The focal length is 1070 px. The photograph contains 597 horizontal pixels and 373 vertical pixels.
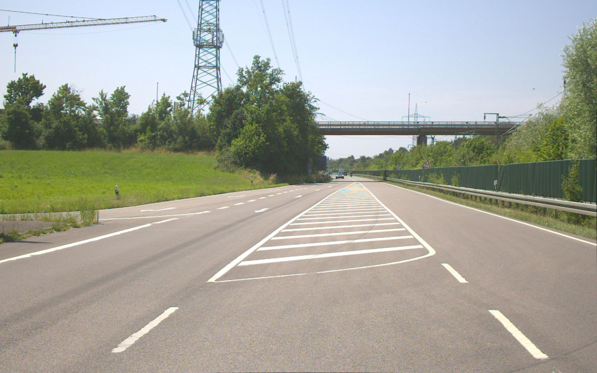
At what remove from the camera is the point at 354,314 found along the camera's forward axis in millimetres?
11464

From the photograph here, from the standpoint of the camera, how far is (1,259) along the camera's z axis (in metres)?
18.0

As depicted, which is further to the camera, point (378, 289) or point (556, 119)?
point (556, 119)

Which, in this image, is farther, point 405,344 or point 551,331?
point 551,331

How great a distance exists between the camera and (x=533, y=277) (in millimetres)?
15545

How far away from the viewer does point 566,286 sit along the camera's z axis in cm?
1440

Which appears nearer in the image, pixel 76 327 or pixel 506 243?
pixel 76 327

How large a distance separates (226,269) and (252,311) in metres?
5.01

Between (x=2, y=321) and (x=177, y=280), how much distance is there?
4299 millimetres

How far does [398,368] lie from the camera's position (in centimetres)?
835

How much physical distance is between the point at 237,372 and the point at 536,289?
703cm

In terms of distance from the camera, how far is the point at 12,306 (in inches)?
474

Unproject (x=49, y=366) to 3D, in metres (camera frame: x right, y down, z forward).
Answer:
(-1.96, 1.45, 8.45)

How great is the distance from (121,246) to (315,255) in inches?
173

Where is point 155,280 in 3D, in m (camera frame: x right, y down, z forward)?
(-2.00, 1.38, 15.13)

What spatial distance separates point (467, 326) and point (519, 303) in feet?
7.13

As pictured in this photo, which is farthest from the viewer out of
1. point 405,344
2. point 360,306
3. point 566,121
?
point 566,121

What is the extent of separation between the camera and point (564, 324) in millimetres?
10683

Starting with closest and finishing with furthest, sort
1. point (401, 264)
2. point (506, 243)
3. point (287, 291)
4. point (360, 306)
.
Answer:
1. point (360, 306)
2. point (287, 291)
3. point (401, 264)
4. point (506, 243)

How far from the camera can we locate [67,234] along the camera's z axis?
82.3 ft

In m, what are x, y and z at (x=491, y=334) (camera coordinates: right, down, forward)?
(1.85, 1.43, 10.11)

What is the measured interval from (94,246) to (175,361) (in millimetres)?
13460

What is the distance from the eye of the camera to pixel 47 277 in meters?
15.2
